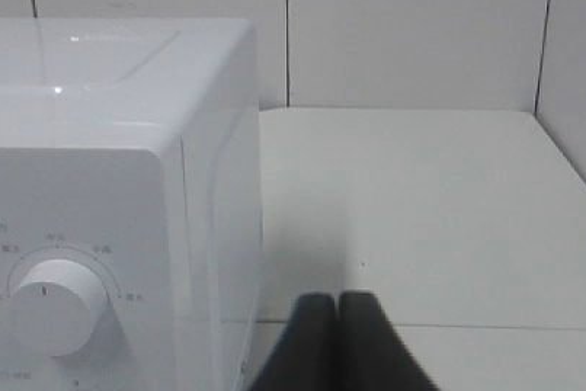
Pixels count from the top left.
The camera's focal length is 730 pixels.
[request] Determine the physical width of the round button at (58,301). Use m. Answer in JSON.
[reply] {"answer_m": 0.035}
